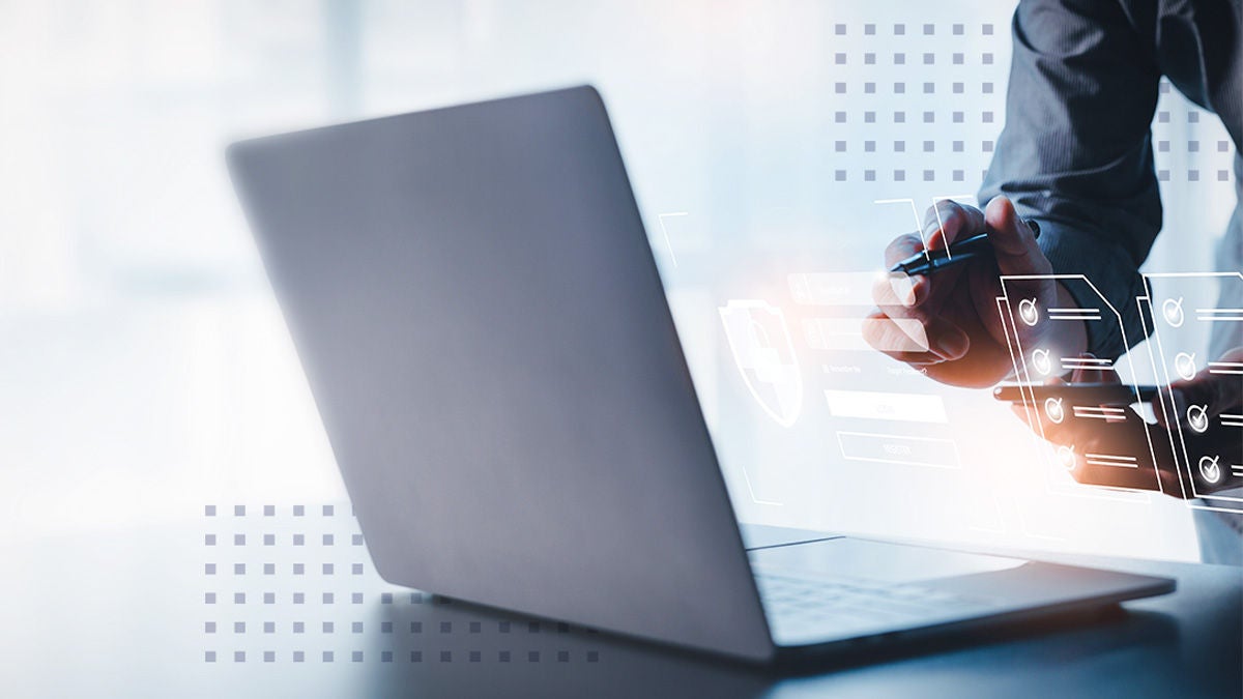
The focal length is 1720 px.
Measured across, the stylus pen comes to 0.5 in.
